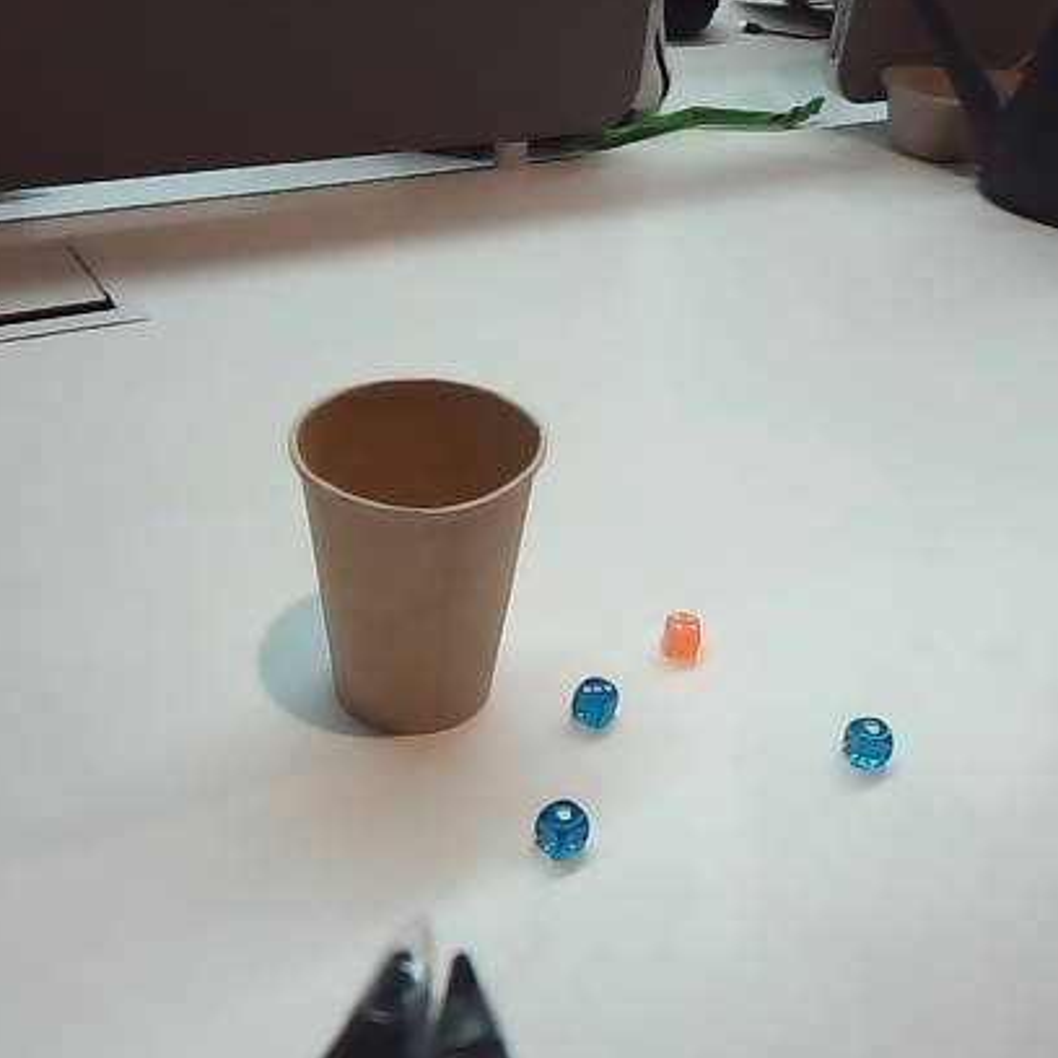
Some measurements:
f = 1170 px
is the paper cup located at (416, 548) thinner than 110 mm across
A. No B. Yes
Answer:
B
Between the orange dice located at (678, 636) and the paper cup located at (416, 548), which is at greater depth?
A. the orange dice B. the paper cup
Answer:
A
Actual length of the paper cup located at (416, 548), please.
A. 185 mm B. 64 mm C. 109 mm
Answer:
C
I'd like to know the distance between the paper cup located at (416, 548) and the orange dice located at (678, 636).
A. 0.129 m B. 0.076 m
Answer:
A
